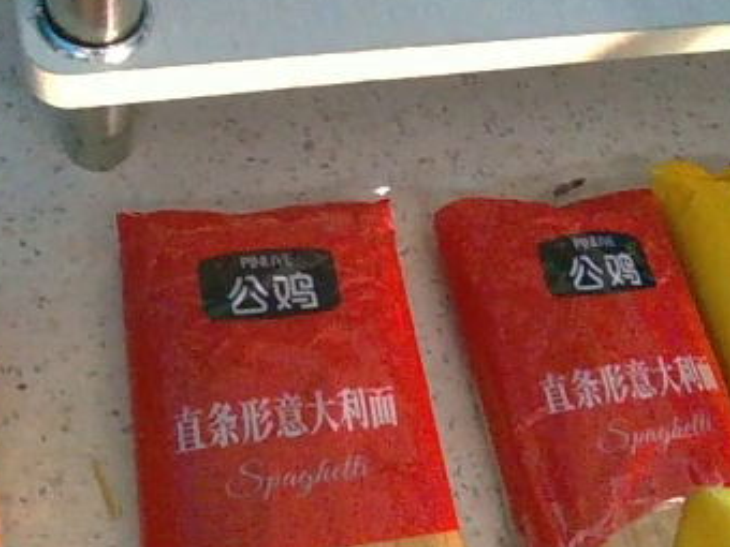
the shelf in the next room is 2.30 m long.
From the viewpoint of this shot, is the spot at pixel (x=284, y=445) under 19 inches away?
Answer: yes
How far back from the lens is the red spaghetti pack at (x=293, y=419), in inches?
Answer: around 8.9 inches
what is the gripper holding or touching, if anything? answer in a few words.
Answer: nothing that can be seen
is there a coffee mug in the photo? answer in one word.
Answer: no
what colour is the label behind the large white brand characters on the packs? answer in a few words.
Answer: black or very dark
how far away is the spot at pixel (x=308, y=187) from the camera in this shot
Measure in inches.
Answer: around 11.4 inches
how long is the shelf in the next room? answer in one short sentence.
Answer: the shelf in the next room is 2.30 m long.
